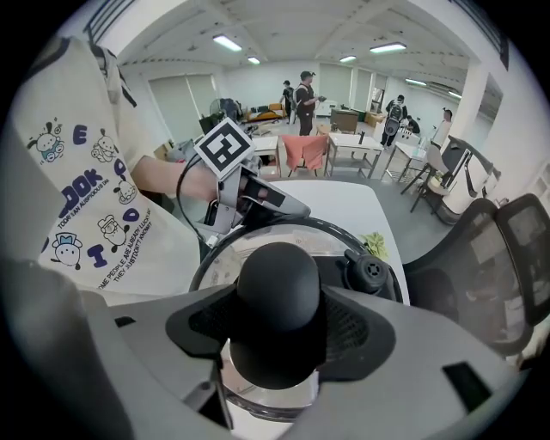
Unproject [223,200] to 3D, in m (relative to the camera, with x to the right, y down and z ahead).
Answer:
(-0.080, -0.030, 0.178)

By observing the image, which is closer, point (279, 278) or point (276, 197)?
point (279, 278)

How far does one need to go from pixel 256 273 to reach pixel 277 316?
30 millimetres

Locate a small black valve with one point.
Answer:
(372, 272)

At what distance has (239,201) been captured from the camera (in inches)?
7.96

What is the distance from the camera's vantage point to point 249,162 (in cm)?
17.6

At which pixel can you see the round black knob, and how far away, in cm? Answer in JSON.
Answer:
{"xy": [278, 280], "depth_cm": 7.5}

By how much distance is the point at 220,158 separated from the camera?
0.501ft

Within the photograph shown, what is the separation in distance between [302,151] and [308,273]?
1.91m

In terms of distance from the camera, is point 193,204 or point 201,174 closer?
point 201,174

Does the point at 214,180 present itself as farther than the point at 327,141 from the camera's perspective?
No

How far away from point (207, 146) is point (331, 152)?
81.28 inches

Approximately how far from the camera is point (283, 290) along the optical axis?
0.236ft

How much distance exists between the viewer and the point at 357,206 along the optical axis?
1.512 feet

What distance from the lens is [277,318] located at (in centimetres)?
6.8

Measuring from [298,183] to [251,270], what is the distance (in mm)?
561

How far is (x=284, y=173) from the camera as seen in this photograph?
207.4 centimetres

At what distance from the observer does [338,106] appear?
3851mm

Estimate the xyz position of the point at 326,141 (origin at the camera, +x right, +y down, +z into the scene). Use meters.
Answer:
(0.659, -1.117, 1.583)
